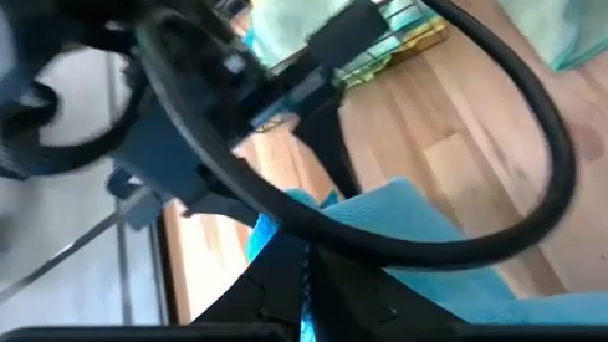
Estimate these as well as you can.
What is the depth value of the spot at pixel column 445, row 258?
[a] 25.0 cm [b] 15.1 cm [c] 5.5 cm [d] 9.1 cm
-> d
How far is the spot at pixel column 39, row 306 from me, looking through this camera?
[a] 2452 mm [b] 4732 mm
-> a
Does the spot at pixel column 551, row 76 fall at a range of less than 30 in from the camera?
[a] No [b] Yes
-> b
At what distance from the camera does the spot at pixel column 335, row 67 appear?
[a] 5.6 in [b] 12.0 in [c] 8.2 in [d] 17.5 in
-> c
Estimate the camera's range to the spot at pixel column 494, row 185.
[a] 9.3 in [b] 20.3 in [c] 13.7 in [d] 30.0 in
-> c
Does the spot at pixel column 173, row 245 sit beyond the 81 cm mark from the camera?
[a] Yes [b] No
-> b
